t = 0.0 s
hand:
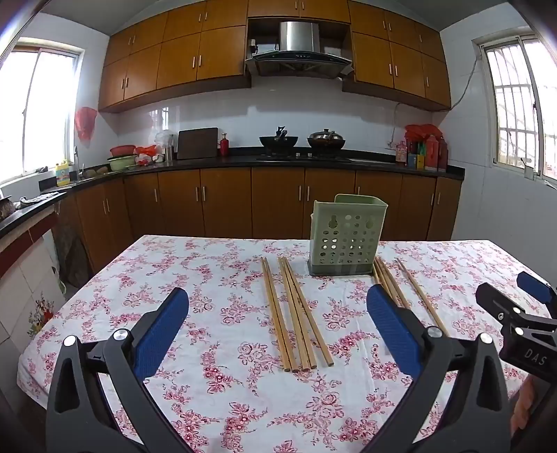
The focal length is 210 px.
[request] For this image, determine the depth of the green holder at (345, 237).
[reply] Approximately 1.2 feet.
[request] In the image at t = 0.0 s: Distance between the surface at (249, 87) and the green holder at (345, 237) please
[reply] Approximately 6.3 feet.
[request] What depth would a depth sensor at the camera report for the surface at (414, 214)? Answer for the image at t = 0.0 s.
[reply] Approximately 5.1 feet.
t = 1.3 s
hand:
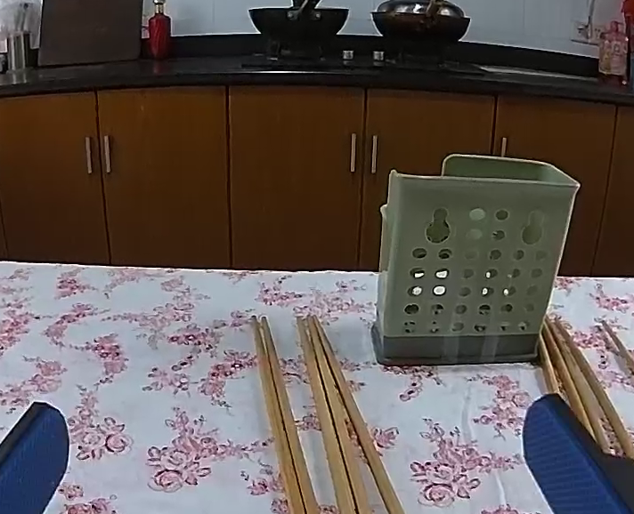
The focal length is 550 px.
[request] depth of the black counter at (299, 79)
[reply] Approximately 4.7 feet.
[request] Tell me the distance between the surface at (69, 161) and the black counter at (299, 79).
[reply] Approximately 2.3 feet.
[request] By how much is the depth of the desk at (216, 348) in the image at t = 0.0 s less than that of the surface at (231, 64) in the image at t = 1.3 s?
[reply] 4.3 feet.
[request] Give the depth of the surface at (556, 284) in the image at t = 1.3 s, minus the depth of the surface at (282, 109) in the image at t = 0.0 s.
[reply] -4.2 feet.
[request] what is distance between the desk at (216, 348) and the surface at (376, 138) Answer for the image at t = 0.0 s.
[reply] Approximately 7.2 feet.
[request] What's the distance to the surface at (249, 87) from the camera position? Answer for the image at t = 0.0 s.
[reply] Approximately 5.6 feet.
